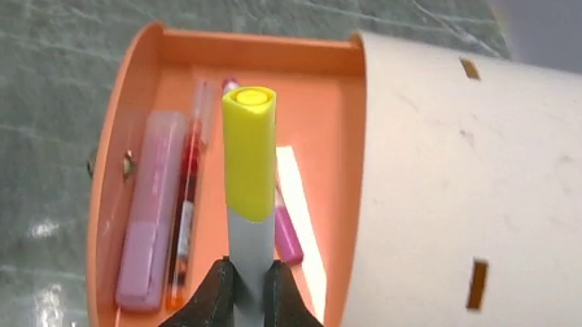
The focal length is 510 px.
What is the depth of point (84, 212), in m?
0.466
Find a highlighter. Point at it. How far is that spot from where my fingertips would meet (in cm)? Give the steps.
Where the fingertips would meet: at (252, 273), depth ≈ 14.9 cm
Highlighter: at (248, 105), depth ≈ 11.2 cm
Forward = object depth - fingertip depth = 11.2 - 14.9 = -3.7 cm
Right of the fingertips ≈ 0.0 cm
Down from the fingertips ≈ -4.1 cm
Distance = √(forward² + right² + down²) = √((-3.7)² + 0.0² + (-4.1)²) = 5.5 cm
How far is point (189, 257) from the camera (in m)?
0.274
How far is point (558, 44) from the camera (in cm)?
52.3
